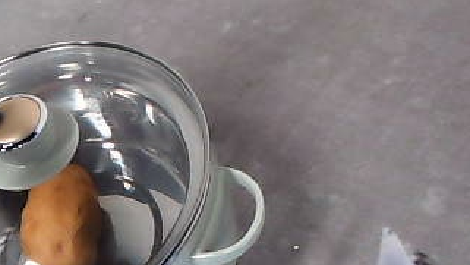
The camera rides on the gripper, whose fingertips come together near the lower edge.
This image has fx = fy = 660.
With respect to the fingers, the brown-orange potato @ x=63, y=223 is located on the left.
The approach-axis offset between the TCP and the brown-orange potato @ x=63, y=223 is 12 in.
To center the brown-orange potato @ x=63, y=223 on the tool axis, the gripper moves 3 in left and 6 in down.
